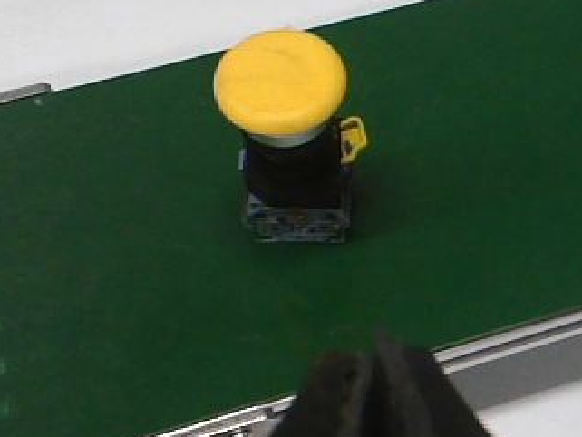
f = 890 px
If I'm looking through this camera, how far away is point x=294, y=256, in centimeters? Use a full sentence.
Along the camera's viewing axis, point x=294, y=256 is 30.9 cm out.
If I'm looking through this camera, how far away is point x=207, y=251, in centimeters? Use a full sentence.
Along the camera's viewing axis, point x=207, y=251 is 31.3 cm out.
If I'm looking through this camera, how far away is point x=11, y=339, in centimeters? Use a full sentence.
Along the camera's viewing axis, point x=11, y=339 is 30.3 cm out.
